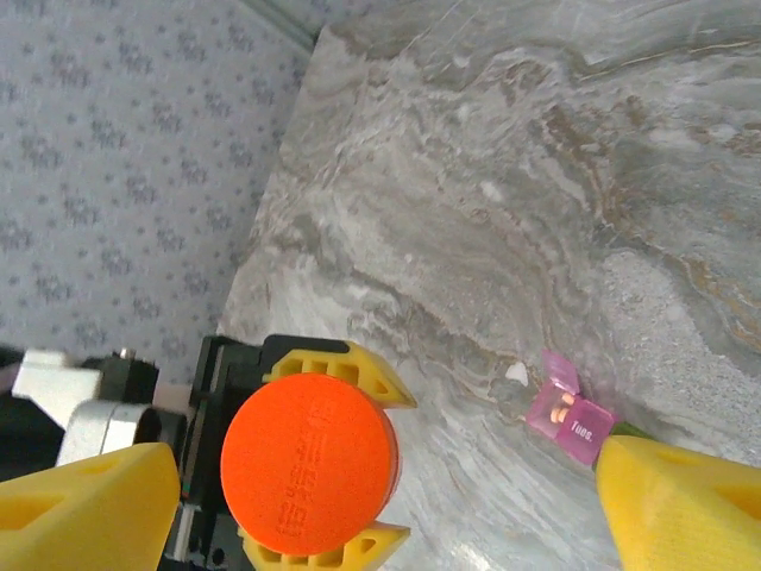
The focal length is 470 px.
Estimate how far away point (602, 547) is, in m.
0.32
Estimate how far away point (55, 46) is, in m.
0.60
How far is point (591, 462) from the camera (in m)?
0.32
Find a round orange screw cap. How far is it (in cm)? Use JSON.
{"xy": [310, 452], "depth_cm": 13.0}
